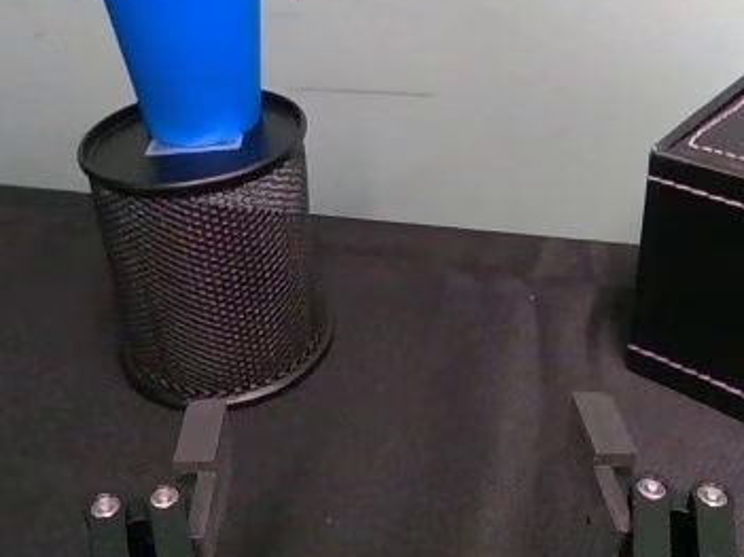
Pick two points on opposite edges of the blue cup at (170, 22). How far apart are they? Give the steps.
Actual span: about 5.2 cm
Edges: (111, 22), (261, 22)
Span in pixels = 261 - 111 = 150 px
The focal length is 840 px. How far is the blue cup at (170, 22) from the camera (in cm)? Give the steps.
Distance = focal length * actual span / span in pixels = 840 * 5.2 / 150 = 29.1 cm
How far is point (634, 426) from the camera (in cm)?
29.3
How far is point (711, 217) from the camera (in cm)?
27.1
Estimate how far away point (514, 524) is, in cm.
26.2
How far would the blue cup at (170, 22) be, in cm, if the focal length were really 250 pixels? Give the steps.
Distance = focal length * actual span / span in pixels = 250 * 5.2 / 150 = 8.7 cm
